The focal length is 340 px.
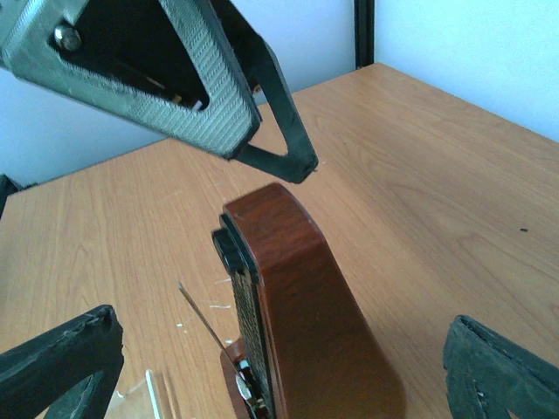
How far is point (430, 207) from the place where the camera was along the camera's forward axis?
1.228 feet

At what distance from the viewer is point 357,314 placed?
140mm

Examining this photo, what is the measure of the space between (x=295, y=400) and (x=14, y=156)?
0.66 meters

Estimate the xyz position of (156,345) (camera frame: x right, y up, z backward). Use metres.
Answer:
(-0.111, -0.125, -0.309)

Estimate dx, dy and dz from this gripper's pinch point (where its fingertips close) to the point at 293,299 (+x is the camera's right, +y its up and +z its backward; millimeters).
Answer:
(3, 1, -22)

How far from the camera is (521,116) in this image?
1.477 feet

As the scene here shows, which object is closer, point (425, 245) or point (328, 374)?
point (328, 374)

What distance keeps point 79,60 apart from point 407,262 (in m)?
0.31

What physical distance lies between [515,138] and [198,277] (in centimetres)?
42.7

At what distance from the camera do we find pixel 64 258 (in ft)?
1.36

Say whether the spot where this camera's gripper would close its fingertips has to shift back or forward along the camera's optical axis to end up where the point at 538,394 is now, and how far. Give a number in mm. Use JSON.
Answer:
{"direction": "back", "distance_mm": 36}

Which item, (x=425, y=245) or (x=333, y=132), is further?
(x=333, y=132)

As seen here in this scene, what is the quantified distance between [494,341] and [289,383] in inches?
3.33

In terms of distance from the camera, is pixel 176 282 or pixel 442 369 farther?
pixel 176 282

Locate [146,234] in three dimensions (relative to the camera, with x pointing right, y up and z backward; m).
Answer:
(-0.164, -0.033, -0.421)

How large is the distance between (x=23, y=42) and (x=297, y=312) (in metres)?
0.12

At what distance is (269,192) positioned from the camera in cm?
13.1

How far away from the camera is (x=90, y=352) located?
0.261 feet

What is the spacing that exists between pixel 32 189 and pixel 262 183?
0.38 metres

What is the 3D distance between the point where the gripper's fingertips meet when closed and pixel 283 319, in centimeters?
2.5

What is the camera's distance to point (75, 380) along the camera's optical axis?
7.5 centimetres

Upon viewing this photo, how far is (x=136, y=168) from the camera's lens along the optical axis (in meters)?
0.54

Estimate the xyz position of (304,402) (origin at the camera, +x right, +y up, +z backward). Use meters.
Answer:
(0.011, -0.084, -0.146)

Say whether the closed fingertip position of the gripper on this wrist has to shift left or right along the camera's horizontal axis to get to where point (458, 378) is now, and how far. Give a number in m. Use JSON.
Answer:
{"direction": "right", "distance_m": 0.044}

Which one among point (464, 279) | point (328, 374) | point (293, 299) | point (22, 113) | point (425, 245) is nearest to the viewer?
point (293, 299)

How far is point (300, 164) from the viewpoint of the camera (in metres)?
0.15

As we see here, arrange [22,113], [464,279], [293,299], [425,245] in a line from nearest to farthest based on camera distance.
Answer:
1. [293,299]
2. [464,279]
3. [425,245]
4. [22,113]
